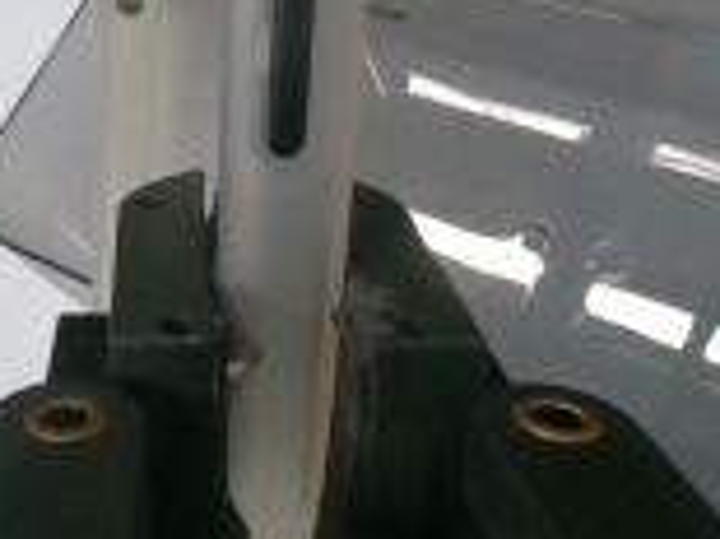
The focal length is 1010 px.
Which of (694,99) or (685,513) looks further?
(694,99)

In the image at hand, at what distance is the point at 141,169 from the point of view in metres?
0.17

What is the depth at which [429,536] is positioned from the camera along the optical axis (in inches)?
3.29

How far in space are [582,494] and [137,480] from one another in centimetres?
2.9

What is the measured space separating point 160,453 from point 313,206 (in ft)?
0.07

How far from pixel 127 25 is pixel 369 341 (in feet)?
0.36

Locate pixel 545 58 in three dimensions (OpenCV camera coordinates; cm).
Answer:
(5.8, -6.9, 34.1)

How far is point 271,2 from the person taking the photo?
0.240ft

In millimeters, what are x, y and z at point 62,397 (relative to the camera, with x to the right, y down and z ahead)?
(-22, 10, 73)

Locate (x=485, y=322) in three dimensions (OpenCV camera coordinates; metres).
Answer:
(0.035, 0.015, 0.311)

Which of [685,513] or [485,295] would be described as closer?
[685,513]

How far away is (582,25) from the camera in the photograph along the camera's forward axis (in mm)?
343

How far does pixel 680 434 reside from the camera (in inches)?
11.38

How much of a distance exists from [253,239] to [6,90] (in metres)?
0.34

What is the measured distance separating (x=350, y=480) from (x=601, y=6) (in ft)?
0.96

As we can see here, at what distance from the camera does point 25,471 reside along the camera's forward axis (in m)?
0.07

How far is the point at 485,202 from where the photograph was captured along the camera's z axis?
12.82 inches

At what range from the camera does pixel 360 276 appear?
8.8cm

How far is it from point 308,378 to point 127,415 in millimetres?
18

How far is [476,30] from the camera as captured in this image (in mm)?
351
